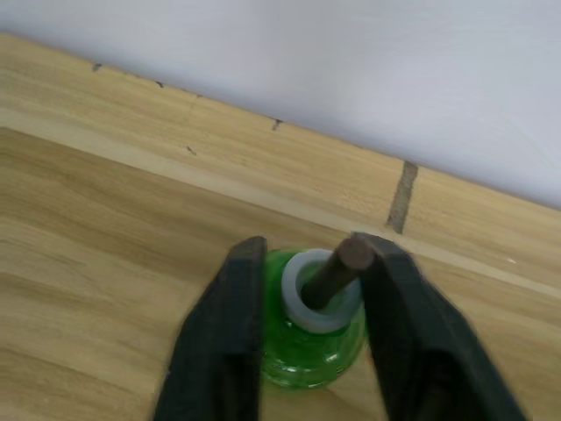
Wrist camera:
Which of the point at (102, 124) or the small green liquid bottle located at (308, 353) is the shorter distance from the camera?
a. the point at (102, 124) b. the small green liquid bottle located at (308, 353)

b. the small green liquid bottle located at (308, 353)

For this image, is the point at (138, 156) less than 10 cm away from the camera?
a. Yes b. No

b. No

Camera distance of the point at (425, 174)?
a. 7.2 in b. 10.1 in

a. 7.2 in

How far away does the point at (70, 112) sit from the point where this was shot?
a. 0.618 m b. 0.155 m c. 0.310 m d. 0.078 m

b. 0.155 m

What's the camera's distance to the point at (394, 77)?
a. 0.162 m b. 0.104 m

a. 0.162 m

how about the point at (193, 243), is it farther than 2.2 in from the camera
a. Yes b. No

a. Yes

